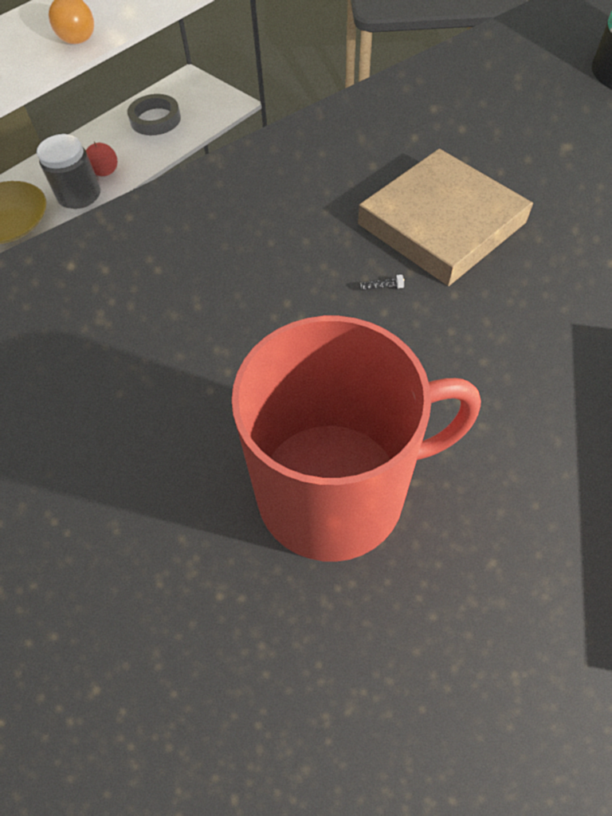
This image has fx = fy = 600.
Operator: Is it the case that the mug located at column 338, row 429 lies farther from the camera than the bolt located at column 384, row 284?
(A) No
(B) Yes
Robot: A
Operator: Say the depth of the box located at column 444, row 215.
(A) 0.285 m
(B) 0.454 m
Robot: B
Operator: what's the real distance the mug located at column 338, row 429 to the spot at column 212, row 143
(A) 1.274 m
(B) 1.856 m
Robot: B
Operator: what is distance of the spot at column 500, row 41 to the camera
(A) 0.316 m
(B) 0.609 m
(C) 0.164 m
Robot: B
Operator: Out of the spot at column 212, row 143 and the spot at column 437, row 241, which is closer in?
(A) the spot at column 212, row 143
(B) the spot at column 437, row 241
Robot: B
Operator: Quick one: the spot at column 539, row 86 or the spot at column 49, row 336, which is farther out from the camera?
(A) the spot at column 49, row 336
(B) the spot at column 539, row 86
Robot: B
